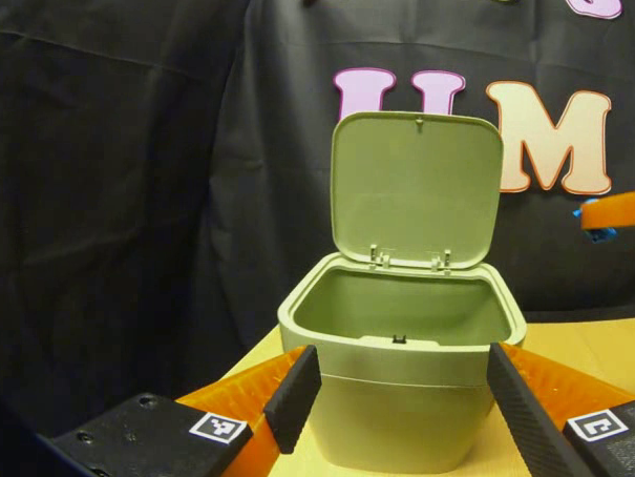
<question>Could you check if pixel (357, 103) is closer to the camera than 40 centimeters?</question>
<answer>No</answer>
<question>Could you check if pixel (498, 421) is closer to the camera than 84 centimeters?</question>
<answer>Yes</answer>
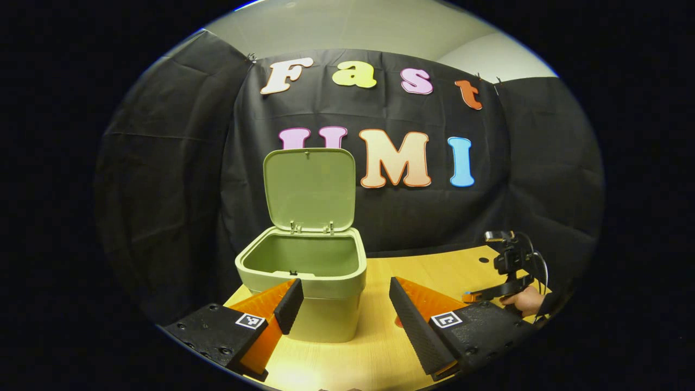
<question>Could you check if pixel (323, 101) is closer to the camera than 30 centimeters?</question>
<answer>No</answer>
<question>Could you check if pixel (291, 105) is closer to the camera than 40 centimeters?</question>
<answer>No</answer>
